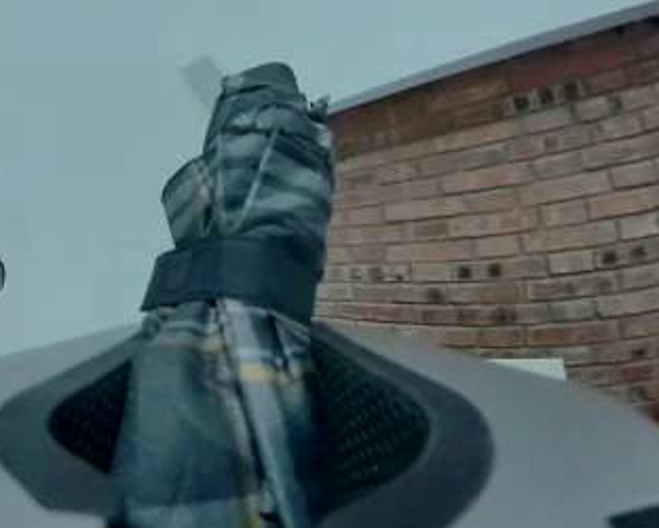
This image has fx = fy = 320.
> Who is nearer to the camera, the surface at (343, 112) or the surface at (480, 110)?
surface at (480, 110)
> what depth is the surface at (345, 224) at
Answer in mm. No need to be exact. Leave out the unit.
1061
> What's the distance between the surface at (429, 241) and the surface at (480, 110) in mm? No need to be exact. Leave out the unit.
387
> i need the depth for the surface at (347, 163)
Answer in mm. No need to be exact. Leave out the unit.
1022
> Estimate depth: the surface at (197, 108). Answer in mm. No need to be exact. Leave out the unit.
912
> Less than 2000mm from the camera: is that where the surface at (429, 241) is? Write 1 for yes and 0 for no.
1
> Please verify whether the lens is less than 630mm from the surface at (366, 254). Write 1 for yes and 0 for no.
0
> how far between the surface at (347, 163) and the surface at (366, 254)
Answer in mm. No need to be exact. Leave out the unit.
296
